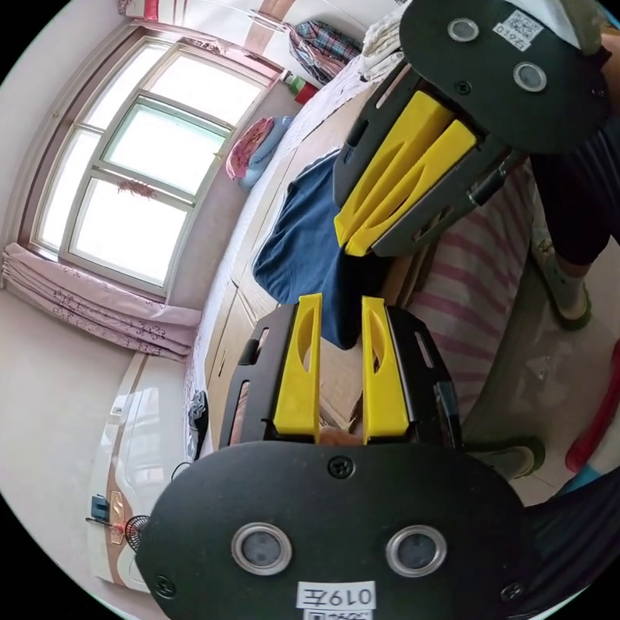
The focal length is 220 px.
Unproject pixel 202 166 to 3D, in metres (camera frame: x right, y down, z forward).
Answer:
(-1.651, -2.069, 2.645)

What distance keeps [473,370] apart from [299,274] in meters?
0.419

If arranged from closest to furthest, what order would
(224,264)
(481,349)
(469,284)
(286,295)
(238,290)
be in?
(469,284), (481,349), (286,295), (238,290), (224,264)

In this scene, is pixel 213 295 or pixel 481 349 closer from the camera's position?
pixel 481 349

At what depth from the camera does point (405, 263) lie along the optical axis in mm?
268

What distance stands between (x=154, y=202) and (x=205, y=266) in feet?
4.162

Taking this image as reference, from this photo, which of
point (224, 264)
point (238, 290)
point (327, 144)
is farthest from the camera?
point (224, 264)

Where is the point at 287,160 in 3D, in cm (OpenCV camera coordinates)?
(-16.3, -93.1, 119.0)

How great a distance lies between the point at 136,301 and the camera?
2427 millimetres

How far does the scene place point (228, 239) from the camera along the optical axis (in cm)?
285.7

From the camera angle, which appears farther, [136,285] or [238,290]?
[136,285]

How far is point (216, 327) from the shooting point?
146.5 cm

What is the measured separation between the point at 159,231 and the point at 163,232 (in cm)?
5.1

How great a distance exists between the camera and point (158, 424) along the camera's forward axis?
6.013 feet

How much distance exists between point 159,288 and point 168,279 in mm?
198

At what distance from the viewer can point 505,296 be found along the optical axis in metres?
0.344

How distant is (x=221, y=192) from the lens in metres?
2.630

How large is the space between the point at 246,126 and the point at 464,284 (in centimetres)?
353.6

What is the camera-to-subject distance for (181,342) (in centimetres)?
278.1

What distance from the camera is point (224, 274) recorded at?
2.052 meters

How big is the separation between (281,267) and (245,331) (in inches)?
14.61

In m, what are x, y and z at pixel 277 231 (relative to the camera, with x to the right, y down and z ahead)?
(-0.094, -0.221, 0.602)
